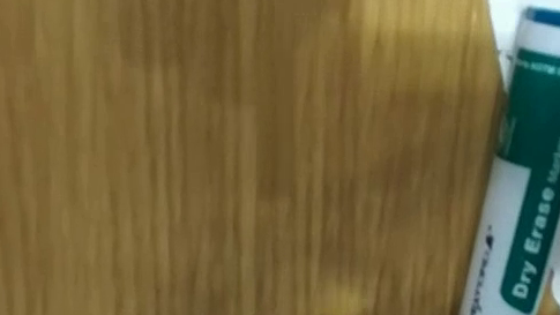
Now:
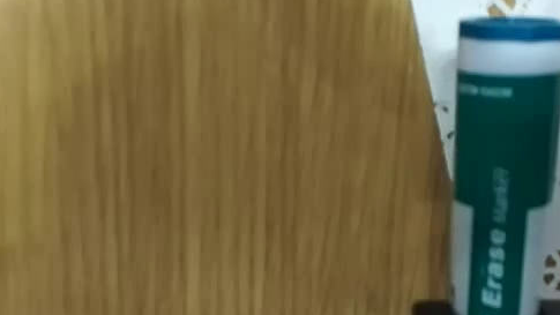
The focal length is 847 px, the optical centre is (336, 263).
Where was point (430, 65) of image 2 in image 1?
[494, 11]
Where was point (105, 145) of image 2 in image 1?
[156, 105]
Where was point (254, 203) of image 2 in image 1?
[311, 162]
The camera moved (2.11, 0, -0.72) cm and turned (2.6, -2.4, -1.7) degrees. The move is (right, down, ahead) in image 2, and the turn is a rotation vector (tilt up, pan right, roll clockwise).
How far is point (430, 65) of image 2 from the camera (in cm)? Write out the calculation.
Match in image 1: (494, 11)
Lens distortion: small
Without the rotation = (494, 11) rotated by (-2.6, 2.4, 1.7) degrees = (536, 56)
Parallax in x = 536 - 430 = 106 px
Pixels from centre = 536 - 336 = 200 px
Depth = (focal length * move right - pixels from centre * move ahead) / parallax = (847 * 2.11 - 200 * (-0.72)) / 106 = (1787.17 - (-144)) / 106 = 1931.17 / 106 = 18.2 cm
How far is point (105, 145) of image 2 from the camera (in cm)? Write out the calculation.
Match in image 1: (156, 105)
Lens distortion: small
Without the rotation = (156, 105) rotated by (-2.6, 2.4, 1.7) degrees = (198, 141)
Parallax in x = 198 - 105 = 93 px
Pixels from centre = 198 - 336 = -138 px
Depth = (focal length * move right - pixels from centre * move ahead) / parallax = (847 * 2.11 - (-138) * (-0.72)) / 93 = (1787.17 - 99.36) / 93 = 1687.81 / 93 = 18.1 cm
